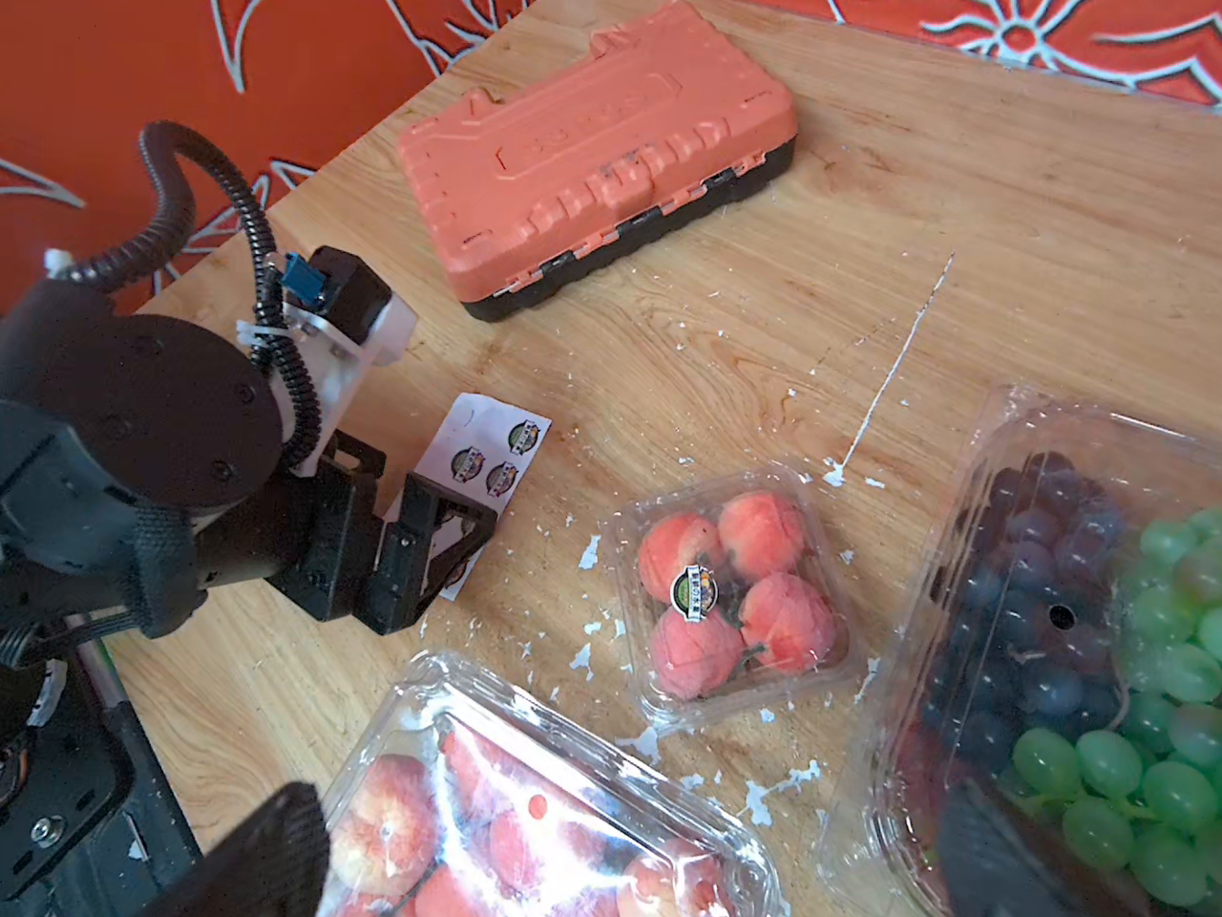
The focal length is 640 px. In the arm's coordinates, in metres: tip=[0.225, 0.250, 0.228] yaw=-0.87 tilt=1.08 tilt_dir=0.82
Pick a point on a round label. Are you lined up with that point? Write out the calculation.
Round label: at (696, 586)
Going straight down, the gripper lands at: (732, 879)
Offset right in the picture ~ -0.010 m
Offset up in the picture ~ 0.108 m
Picture right, in the arm's axes = (cos(yaw), sin(yaw)) = (cos(-0.87), sin(-0.87)) = (0.645, -0.764)
Picture up, in the arm's axes = (-sin(yaw), cos(yaw)) = (0.764, 0.645)
Move = offset right * picture right + offset up * picture up = -0.010 * (0.645, -0.764) + 0.108 * (0.764, 0.645) = (0.076, 0.077) m
Goal = tip + move = (0.225, 0.250) + (0.076, 0.077) = (0.301, 0.327) m
Length of the move = sqrt(0.076**2 + 0.077**2) = 0.108 m
Lined up (within 0.02 m)? 0.108 >= 0.02, so no
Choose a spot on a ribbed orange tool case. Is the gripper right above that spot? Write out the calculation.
Ribbed orange tool case: at (600, 156)
Going straight down, the gripper lands at: (732, 879)
Offset right in the picture ~ -0.061 m
Offset up in the picture ~ 0.397 m
Picture right, in the arm's axes = (cos(yaw), sin(yaw)) = (cos(-0.87), sin(-0.87)) = (0.645, -0.764)
Picture up, in the arm's axes = (-sin(yaw), cos(yaw)) = (0.764, 0.645)
Move = offset right * picture right + offset up * picture up = -0.061 * (0.645, -0.764) + 0.397 * (0.764, 0.645) = (0.264, 0.303) m
Goal = tip + move = (0.225, 0.250) + (0.264, 0.303) = (0.489, 0.553) m
Length of the move = sqrt(0.264**2 + 0.303**2) = 0.402 m
Lined up (within 0.02 m)? 0.402 >= 0.02, so no
